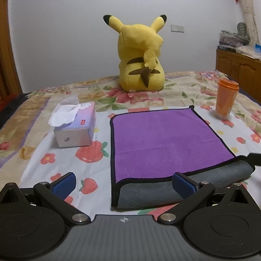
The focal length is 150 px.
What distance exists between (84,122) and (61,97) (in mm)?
486

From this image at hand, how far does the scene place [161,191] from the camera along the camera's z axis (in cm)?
23.0

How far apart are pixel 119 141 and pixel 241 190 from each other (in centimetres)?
31.1

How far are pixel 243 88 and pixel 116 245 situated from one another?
1.846m

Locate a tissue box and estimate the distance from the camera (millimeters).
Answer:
(77, 128), 336 millimeters

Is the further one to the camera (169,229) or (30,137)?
(30,137)

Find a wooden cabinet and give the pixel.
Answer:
(252, 70)

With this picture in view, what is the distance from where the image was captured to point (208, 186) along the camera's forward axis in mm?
87

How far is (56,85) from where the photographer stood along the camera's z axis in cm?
157.6

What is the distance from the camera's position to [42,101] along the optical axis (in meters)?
0.668

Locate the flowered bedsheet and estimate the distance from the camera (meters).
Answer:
[6,164], 0.304 meters

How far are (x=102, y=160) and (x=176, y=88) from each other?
24.01 inches

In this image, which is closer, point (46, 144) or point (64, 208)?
point (64, 208)

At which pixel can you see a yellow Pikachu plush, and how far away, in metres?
[141,58], 0.652 metres

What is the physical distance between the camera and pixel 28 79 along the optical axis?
1.457m

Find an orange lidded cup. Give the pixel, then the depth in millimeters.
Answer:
(225, 98), 417 millimeters

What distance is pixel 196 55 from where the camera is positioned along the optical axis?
1.604m

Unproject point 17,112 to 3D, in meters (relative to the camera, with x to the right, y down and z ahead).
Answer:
(-0.527, -0.092, 0.549)

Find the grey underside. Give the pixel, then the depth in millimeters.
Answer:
[164, 193], 227 millimeters

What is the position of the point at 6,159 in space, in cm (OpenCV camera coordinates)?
(-36.1, 7.9, 32.0)

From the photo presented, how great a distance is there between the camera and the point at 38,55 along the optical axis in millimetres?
1332

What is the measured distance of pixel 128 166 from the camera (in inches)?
11.68
